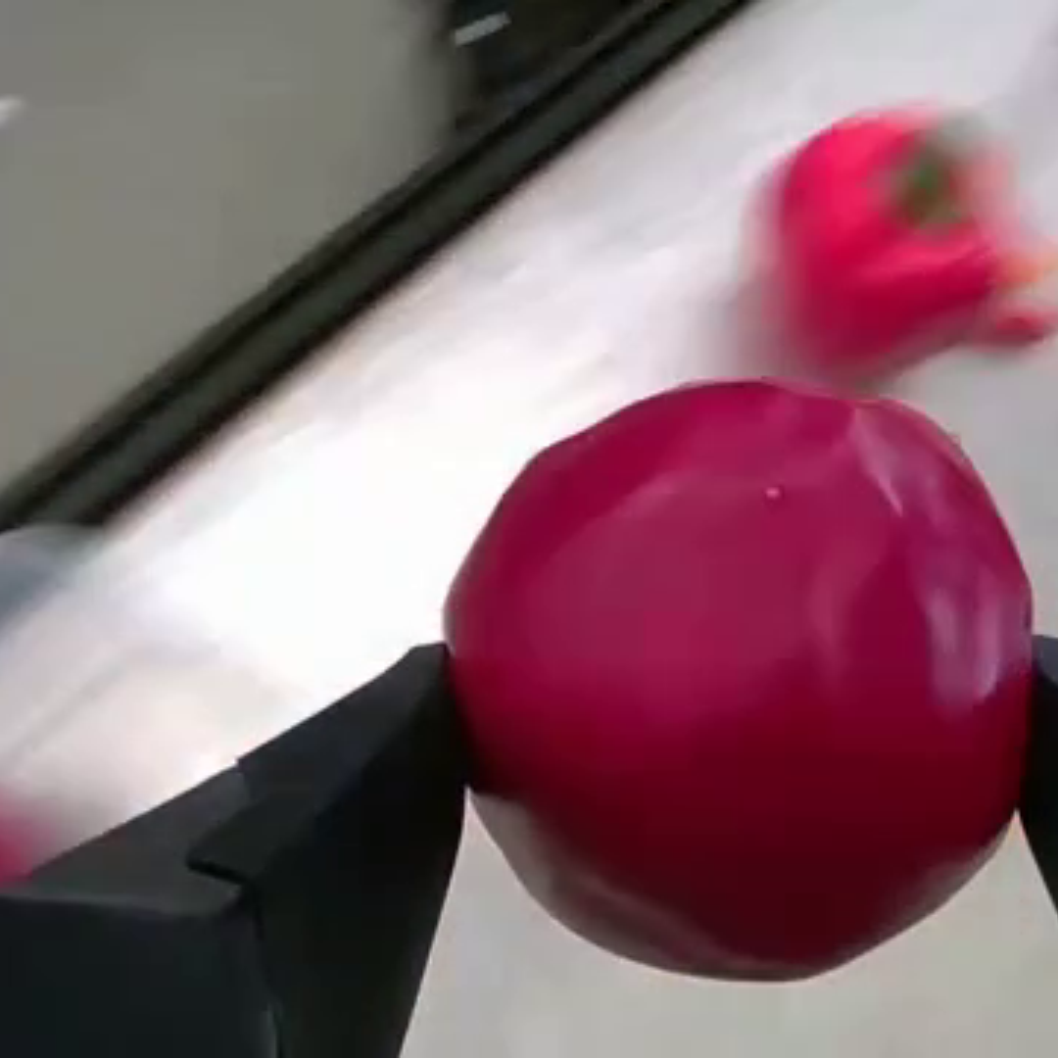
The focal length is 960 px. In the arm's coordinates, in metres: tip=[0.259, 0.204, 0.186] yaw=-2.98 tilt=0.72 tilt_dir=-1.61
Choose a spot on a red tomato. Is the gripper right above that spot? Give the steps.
Red tomato: pixel (739, 674)
Going straight down, the gripper lands at: (739, 704)
Gap right in the image ≈ -0.008 m
Gap up in the image ≈ -0.003 m
Image right, in the arm's axes = (cos(yaw), sin(yaw)) = (cos(-2.98), sin(-2.98)) = (-0.987, -0.161)
Image up, in the arm's axes = (-sin(yaw), cos(yaw)) = (0.161, -0.987)
Move = gap right × image right + gap up × image up = -0.008 × (-0.987, -0.161) + (-0.003) × (0.161, -0.987) = (0.007, 0.004) m
Target = tip + move = (0.259, 0.204) + (0.007, 0.004) = (0.266, 0.208) m
Distance to move = √(0.007² + 0.004²) = 0.008 m
Lined up (within 0.02 m)? 0.008 < 0.02, so yes
